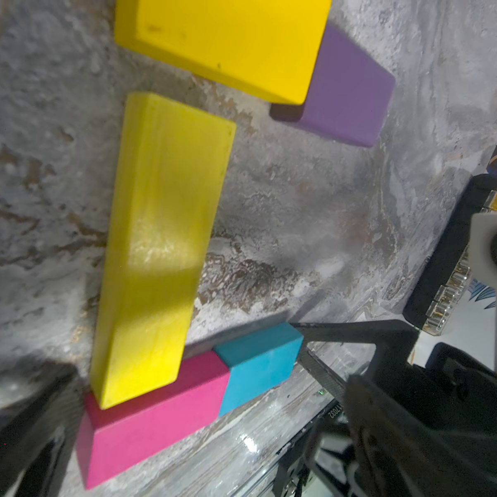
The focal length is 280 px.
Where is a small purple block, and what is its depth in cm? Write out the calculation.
Pixel: (341, 112)
Edges: (317, 133), (370, 57)
Apparent size = √((370 − 317)² + (133 − 57)²) = 93 px
Physical size ≈ 3.6 cm
Depth = focal length × physical size / apparent size = 280 × 3.6 / 93 = 10.8 cm
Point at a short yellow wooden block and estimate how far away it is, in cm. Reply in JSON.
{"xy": [175, 152], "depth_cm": 7.2}
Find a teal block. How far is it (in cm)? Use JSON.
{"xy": [258, 358], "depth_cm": 13.9}
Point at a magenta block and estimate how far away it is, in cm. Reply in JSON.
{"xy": [128, 432], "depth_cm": 10.0}
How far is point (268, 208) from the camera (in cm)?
12.6
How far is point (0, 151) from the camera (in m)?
0.06
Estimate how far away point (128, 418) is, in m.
0.10
